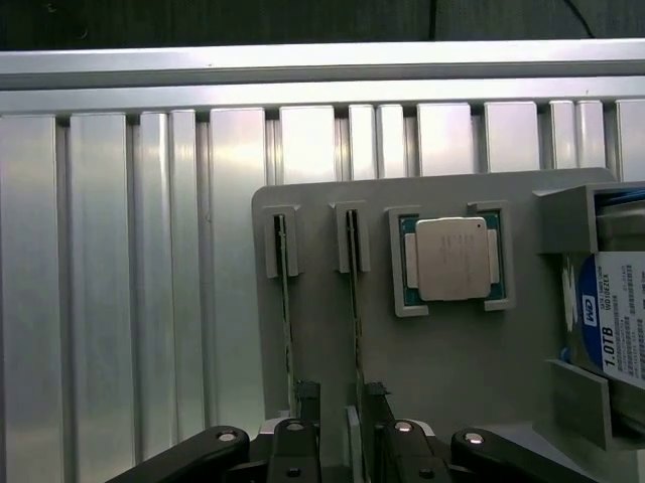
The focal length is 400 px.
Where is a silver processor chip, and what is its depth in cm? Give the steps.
Pixel: (454, 264)
Edge pixels: (450, 219), (455, 300)
Apparent size = sqrt((455 - 450)**2 + (300 - 219)**2) = 81 px
True size ~ 4.2 cm
Depth = focal length * true size / apparent size = 400 * 4.2 / 81 = 20.7 cm
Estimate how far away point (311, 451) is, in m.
0.095
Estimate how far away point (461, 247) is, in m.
0.206
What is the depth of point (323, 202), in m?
0.220
